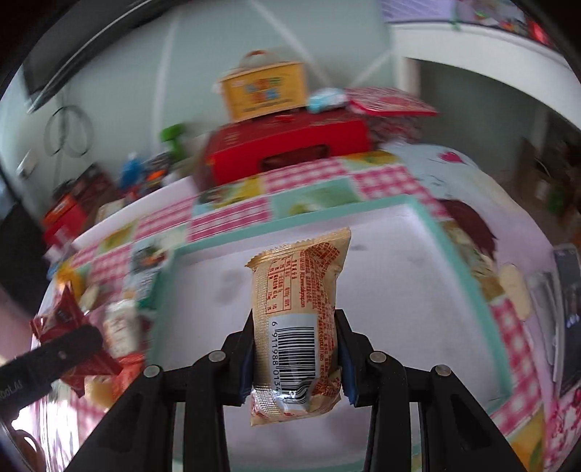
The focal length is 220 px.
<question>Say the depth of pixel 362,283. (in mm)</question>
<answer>204 mm.</answer>
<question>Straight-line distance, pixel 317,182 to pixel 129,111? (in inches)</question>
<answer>25.3 in.</answer>
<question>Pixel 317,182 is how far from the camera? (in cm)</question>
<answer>30.8 cm.</answer>
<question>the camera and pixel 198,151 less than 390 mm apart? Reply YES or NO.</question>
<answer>NO.</answer>
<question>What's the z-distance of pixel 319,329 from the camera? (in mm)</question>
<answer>85 mm.</answer>
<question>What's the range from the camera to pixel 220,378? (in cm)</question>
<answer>6.9 cm.</answer>
